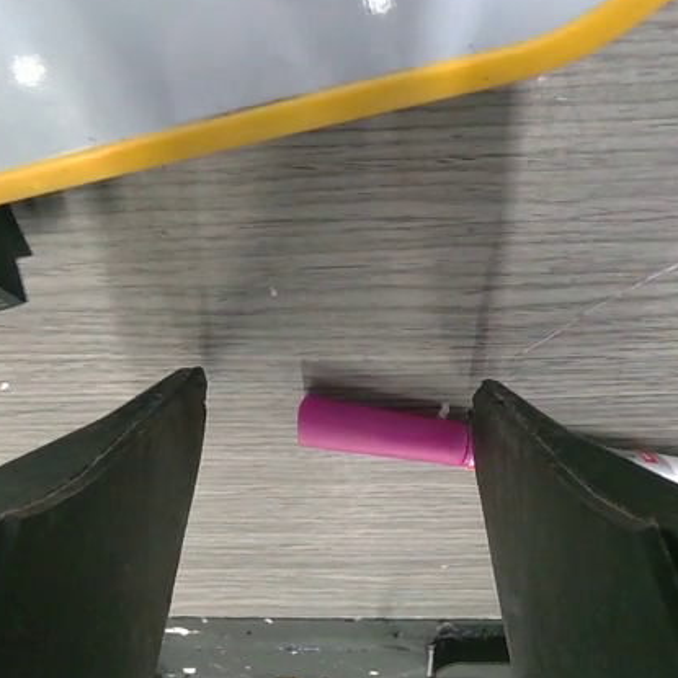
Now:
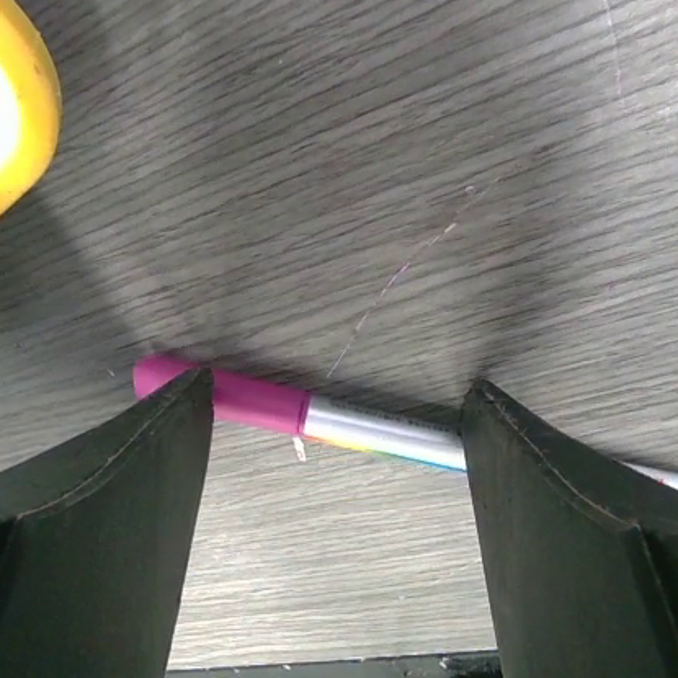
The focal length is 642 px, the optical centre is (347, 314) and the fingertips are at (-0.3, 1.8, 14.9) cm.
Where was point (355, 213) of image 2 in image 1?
[665, 204]
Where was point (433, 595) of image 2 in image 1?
[476, 567]
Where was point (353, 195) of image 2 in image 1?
[677, 187]
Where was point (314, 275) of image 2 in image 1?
[582, 251]
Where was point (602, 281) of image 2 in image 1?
out of view
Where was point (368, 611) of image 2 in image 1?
[399, 576]
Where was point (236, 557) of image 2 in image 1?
[288, 510]
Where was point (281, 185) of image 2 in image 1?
[615, 154]
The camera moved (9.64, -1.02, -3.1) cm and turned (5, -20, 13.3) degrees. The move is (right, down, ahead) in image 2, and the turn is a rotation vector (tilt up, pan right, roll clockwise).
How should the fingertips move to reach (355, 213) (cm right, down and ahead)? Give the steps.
Match in image 1: (665, 204)
Lens distortion: small
Corrected for the turn = (665, 204) rotated by (-5, 20, -13.3) degrees = (965, 120)
Parallax in x = 965 − 355 = 610 px
Pixels from centre = 965 − 347 = 618 px
Depth = (focal length × move right − pixels from centre × move ahead) / parallax = (642 × 9.64 − 618 × (-3.1)) / 610 = (6188.88 − (-1915.8)) / 610 = 8104.68 / 610 = 13.3 cm
Right of the camera = (x − centre x) × depth / focal length = (355 − 347) × 13.3 / 642 = 0.2 cm
Down from the camera = (y − centre y) × depth / focal length = (213 − 314) × 13.3 / 642 = -2.1 cm
From the fingertips = (right, down, depth) − fingertips = (0.2, -2.1, 13.3) − (-0.3, 1.8, 14.9) = (0.5, -3.9, -1.6) cm
Would closing now pinch that exact spot? no
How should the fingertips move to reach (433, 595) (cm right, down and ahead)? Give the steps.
Match in image 1: (476, 567)
Lens distortion: small
Corrected for the turn = (476, 567) rotated by (-5, 20, -13.3) degrees = (828, 610)
Parallax in x = 828 − 433 = 395 px
Pixels from centre = 828 − 347 = 481 px
Depth = (focal length × move right − pixels from centre × move ahead) / parallax = (642 × 9.64 − 481 × (-3.1)) / 395 = (6188.88 − (-1491.1)) / 395 = 7679.98 / 395 = 19.4 cm
Right of the camera = (x − centre x) × depth / focal length = (433 − 347) × 19.4 / 642 = 2.6 cm
Down from the camera = (y − centre y) × depth / focal length = (595 − 314) × 19.4 / 642 = 8.5 cm
From the fingertips = (right, down, depth) − fingertips = (2.6, 8.5, 19.4) − (-0.3, 1.8, 14.9) = (2.9, 6.7, 4.5) cm
Would closing now pinch that exact spot? no
